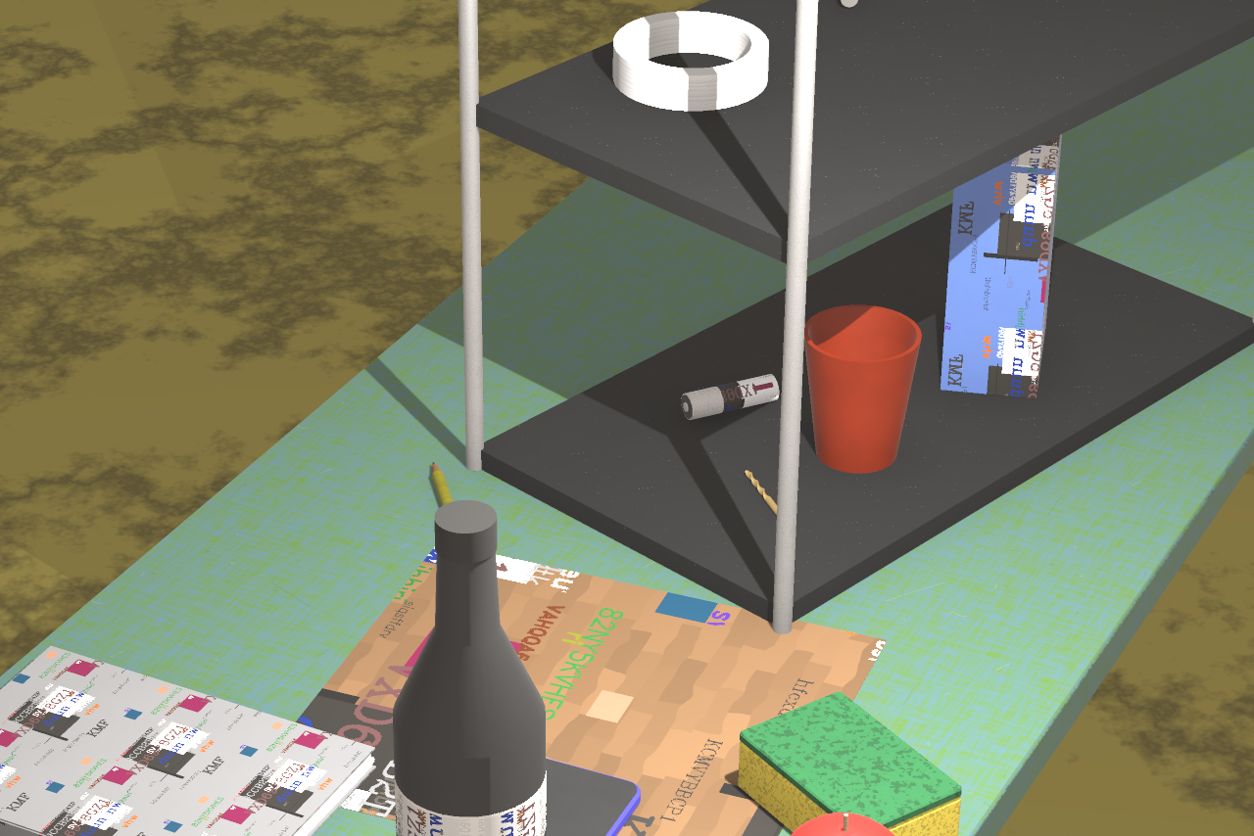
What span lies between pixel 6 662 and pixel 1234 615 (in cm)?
127.9

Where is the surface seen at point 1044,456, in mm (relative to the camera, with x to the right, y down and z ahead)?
(276, 26, 2213)

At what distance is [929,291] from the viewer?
94.48 inches

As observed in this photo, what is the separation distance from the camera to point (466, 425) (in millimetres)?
2196

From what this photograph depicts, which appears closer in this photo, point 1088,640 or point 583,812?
point 583,812

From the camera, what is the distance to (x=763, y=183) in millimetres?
1987

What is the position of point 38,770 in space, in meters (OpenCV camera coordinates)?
(-0.334, 0.200, 1.901)

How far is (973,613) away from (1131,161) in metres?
0.66

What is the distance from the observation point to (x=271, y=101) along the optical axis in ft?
15.02

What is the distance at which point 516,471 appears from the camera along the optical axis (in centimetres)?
218.6

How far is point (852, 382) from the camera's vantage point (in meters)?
2.14

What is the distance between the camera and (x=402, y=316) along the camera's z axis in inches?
159.84

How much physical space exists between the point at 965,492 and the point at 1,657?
154.5 centimetres

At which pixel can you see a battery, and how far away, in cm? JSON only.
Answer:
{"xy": [730, 396], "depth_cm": 224.0}

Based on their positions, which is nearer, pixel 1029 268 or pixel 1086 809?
pixel 1029 268

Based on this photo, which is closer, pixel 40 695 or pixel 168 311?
pixel 40 695

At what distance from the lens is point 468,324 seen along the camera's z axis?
215.5cm

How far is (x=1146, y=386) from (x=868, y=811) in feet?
1.82
